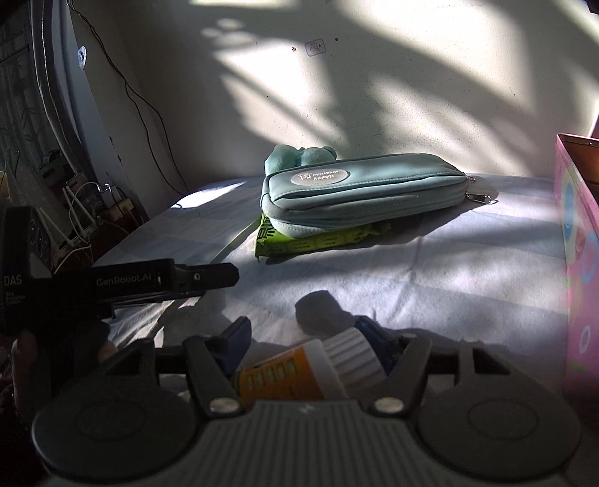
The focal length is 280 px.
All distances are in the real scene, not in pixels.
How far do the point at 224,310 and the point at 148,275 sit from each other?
0.328ft

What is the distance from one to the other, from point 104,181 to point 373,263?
3.310ft

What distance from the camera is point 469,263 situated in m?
0.187

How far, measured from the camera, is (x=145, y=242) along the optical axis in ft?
1.503

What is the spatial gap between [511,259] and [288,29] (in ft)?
1.434

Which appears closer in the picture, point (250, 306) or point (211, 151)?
point (250, 306)

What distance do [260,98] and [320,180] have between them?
311 mm

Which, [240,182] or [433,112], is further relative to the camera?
[240,182]

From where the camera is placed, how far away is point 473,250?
0.197 meters

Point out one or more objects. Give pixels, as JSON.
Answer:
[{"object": "tube", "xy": [300, 369]}]

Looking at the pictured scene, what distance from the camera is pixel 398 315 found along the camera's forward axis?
17.2 cm

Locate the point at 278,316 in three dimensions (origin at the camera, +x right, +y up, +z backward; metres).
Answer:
(-0.021, -0.044, -0.207)

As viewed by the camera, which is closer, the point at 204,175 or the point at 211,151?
the point at 211,151

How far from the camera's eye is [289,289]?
229 millimetres

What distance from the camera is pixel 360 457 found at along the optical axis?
0.129ft

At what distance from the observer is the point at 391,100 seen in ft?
1.105

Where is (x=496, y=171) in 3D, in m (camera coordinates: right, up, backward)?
(0.264, 0.122, -0.309)

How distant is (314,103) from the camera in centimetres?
40.6
